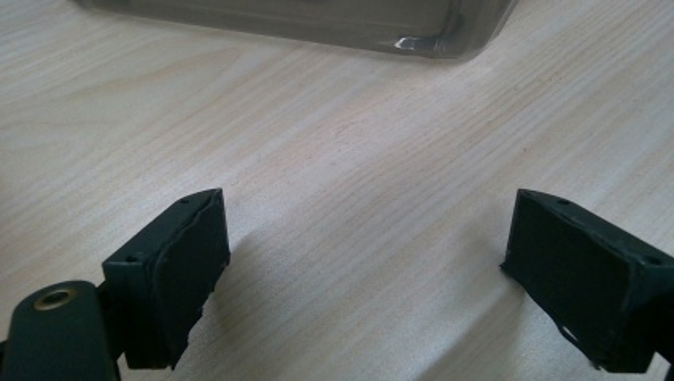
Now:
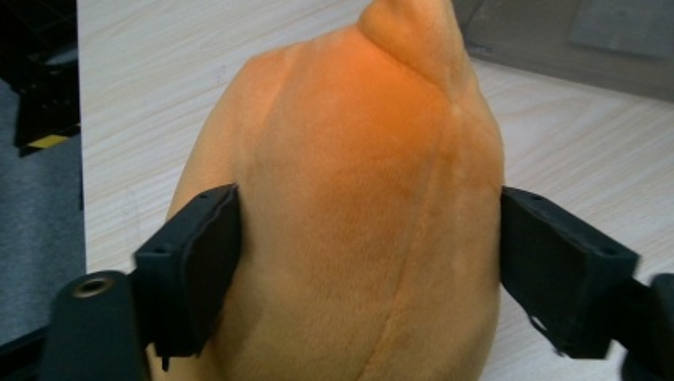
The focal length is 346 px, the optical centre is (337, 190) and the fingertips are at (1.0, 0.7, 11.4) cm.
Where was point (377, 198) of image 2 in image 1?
out of view
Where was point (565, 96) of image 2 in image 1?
[212, 48]
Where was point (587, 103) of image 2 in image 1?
[236, 55]
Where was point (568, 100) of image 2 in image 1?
[214, 54]
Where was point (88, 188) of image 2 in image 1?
out of view
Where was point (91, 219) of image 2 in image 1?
out of view
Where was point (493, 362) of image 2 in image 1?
out of view
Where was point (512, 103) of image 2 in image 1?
[143, 64]
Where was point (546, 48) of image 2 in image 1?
out of view
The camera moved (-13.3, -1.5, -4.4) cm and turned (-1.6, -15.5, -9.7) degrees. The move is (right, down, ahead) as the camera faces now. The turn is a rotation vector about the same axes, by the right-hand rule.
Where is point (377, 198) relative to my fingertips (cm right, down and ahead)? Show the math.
In image 1: out of view, so can't triangulate
Estimated depth ≈ 7.3 cm
Right of the camera = (x − centre x) × depth / focal length = (377 − 337) × 7.3 / 346 = 0.8 cm
Down from the camera = (y − centre y) × depth / focal length = (198 − 190) × 7.3 / 346 = 0.2 cm
Offset = (right, down, depth) − fingertips = (0.8, 0.2, 7.3) − (1.0, 0.7, 11.4) = (-0.2, -0.5, -4.1) cm
Between the fingers? maybe
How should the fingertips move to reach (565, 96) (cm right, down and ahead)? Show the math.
In image 1: (212, 48)
Lens distortion: small
With the camera's turn undone = (212, 48) rotated by (1.6, 15.5, 9.7) degrees = (334, 33)
Parallax in x = 334 − 565 = -231 px
Pixels from centre = 334 − 337 = -3 px
Depth = (focal length × move right − pixels from centre × move ahead) / parallax = (346 × (-13.3) − (-3) × (-4.4)) / (-231) = (-4601.8 − 13.2) / (-231) = -4615 / (-231) = 20.0 cm
Right of the camera = (x − centre x) × depth / focal length = (565 − 337) × 20.0 / 346 = 13.2 cm
Down from the camera = (y − centre y) × depth / focal length = (96 − 190) × 20.0 / 346 = -5.4 cm
Offset = (right, down, depth) − fingertips = (13.2, -5.4, 20.0) − (1.0, 0.7, 11.4) = (12.2, -6.1, 8.6) cm
Between the fingers? no
